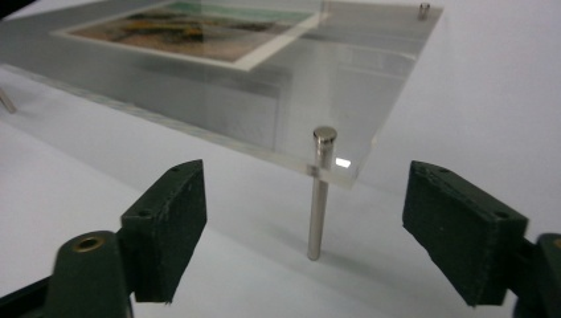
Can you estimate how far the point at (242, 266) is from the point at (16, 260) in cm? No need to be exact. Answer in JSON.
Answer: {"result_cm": 13}
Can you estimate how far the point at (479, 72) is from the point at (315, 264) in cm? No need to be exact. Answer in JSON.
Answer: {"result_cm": 18}
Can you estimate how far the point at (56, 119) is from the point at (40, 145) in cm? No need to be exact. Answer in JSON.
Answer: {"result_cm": 3}
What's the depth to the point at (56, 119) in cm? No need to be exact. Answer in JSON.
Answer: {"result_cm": 24}
